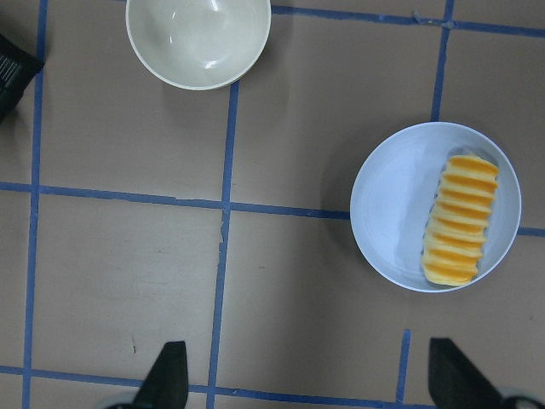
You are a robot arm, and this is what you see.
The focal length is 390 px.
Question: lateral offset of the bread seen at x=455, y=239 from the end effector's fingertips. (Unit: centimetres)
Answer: About 18.7 centimetres to the right, I think.

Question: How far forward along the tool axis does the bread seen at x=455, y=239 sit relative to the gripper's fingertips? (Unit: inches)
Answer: It's 11.1 inches.

